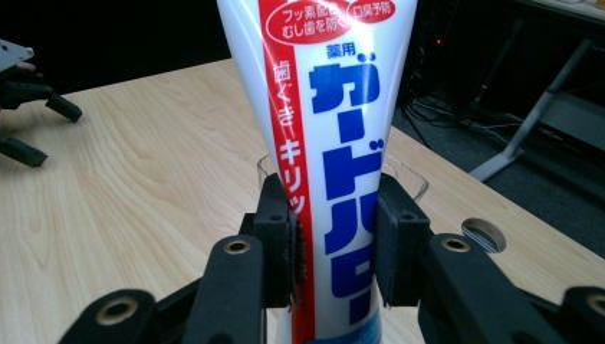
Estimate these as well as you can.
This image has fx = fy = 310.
Input: Compute the depth of the point at x=361, y=279 in camera coordinates. Roughly is fine. Use a full sentence.
Output: From the viewpoint of this photo, the point at x=361, y=279 is 4 inches away.
Input: What distance is the point at x=548, y=120 from the camera at? Roughly is fine. Use a full sentence.
Output: As far as I can tell, the point at x=548, y=120 is 54 inches from the camera.
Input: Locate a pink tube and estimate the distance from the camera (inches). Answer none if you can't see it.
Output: none
Input: From where this photo was taken, how far away is the white tube at x=328, y=144? Roughly is fine. Use a full sentence. Answer none if you can't see it.
Output: Measured from the camera, the white tube at x=328, y=144 is 3 inches away.
